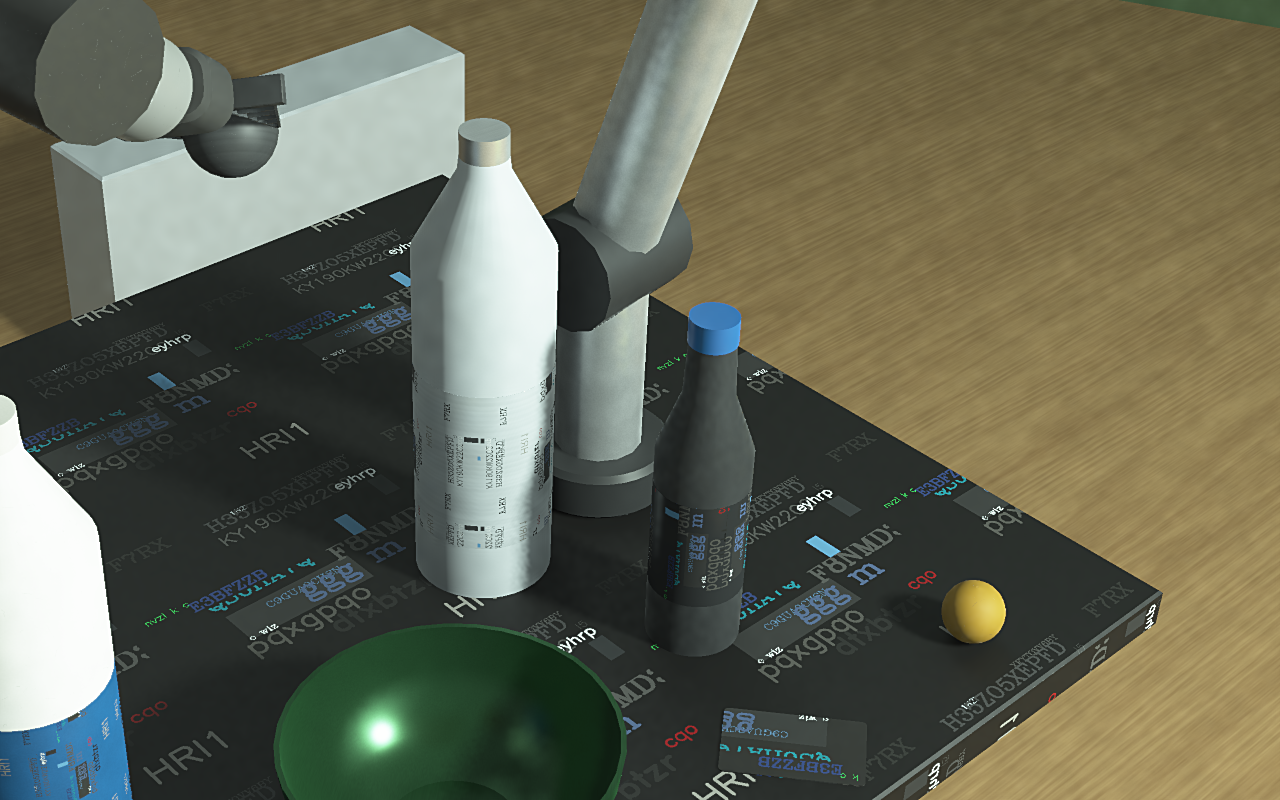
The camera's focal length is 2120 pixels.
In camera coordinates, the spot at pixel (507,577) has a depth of 1.35 meters.
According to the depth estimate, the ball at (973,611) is 1.31 meters from the camera.
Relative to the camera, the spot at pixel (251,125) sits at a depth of 1.23 meters.
